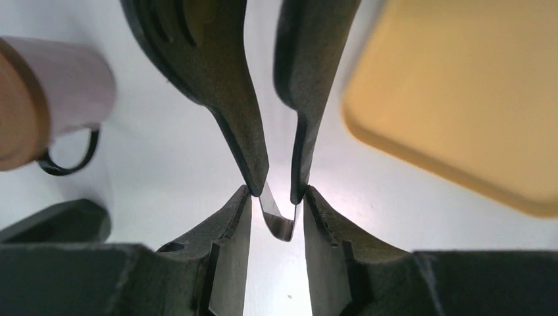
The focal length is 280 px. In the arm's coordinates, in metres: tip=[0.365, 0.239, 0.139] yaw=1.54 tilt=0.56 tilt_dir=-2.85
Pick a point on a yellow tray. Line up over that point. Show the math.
Yellow tray: at (450, 102)
Where the gripper would land: (305, 128)
Offset right in the image ≈ 0.121 m
Offset up in the image ≈ 0.030 m
Image right, in the arm's axes = (cos(yaw), sin(yaw)) = (cos(1.54), sin(1.54)) = (0.031, 1.000)
Image up, in the arm's axes = (-sin(yaw), cos(yaw)) = (-1.000, 0.031)
Move = offset right × image right + offset up × image up = 0.121 × (0.031, 1.000) + 0.030 × (-1.000, 0.031) = (-0.026, 0.122) m
Goal = tip + move = (0.365, 0.239) + (-0.026, 0.122) = (0.339, 0.361) m
Distance to move = √((-0.026)² + 0.122²) = 0.125 m
Lined up before the move (within 0.02 m)? 0.125 ≥ 0.02, so no
